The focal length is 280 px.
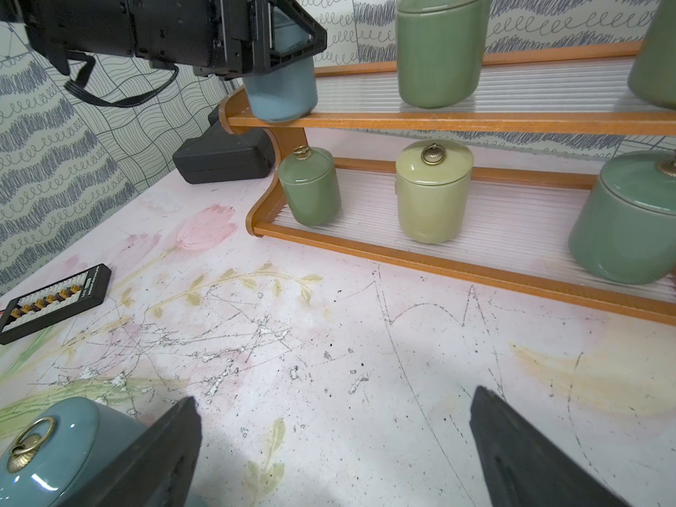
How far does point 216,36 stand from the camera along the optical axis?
226 millimetres

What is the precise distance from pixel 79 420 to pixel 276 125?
30.1 cm

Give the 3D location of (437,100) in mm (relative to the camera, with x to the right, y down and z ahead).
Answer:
(90, -129, 256)

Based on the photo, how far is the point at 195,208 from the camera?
0.523 meters

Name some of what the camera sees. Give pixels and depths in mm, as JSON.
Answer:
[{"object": "green canister", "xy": [310, 189], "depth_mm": 352}, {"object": "mat", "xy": [327, 307], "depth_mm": 336}, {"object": "tilted blue-grey canister", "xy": [281, 87], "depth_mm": 282}, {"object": "shelf", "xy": [437, 119], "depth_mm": 243}]

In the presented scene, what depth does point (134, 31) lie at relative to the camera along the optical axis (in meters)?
0.196

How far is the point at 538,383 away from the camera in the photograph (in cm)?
24.8

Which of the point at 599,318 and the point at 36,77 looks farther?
the point at 36,77

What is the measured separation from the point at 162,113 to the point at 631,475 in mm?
864

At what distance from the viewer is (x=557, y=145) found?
1.471ft

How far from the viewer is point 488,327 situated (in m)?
0.286

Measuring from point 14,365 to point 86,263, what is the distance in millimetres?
164

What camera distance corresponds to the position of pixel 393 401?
0.260 meters

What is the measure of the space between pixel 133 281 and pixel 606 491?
521 millimetres

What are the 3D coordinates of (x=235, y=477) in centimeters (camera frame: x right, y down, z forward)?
(-8.8, 17.9, 24.5)

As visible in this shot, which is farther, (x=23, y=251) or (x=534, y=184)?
(x=23, y=251)

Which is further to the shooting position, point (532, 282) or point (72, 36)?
point (532, 282)

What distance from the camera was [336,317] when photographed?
325mm
